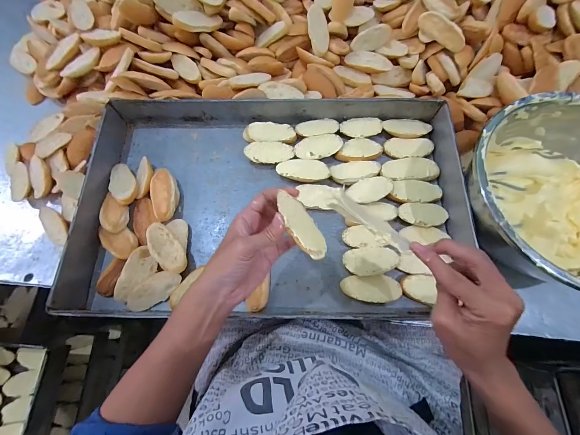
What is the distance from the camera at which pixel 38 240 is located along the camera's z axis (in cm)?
46.4

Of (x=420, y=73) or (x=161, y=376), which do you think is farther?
(x=420, y=73)

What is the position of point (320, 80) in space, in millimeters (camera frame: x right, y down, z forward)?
(59, -262, 513)

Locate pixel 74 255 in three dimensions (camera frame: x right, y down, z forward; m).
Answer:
(-0.327, 0.057, 0.407)

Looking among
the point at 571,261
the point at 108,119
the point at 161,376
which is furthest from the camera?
the point at 108,119

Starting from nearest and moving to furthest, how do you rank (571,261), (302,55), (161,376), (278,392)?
(278,392) < (161,376) < (571,261) < (302,55)

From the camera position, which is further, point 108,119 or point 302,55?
point 302,55

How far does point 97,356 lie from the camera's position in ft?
2.034

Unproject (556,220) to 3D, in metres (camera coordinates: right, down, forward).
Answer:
(0.412, 0.005, 0.415)

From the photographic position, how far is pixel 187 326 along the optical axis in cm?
28.6

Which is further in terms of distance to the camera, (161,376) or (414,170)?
(414,170)

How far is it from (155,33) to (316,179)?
42.8 centimetres

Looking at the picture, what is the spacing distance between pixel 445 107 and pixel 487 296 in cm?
35.6

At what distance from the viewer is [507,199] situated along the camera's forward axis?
0.463 m

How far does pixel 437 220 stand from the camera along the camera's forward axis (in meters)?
0.444

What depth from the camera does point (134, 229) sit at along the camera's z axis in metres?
0.453

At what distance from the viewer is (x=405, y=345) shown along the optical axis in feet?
1.401

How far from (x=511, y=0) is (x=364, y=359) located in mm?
662

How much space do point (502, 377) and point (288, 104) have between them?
0.476 meters

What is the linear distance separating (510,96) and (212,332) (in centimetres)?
59.6

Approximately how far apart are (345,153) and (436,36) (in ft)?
0.891

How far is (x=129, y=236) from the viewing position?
17.14 inches

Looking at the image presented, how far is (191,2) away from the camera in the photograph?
1.622ft
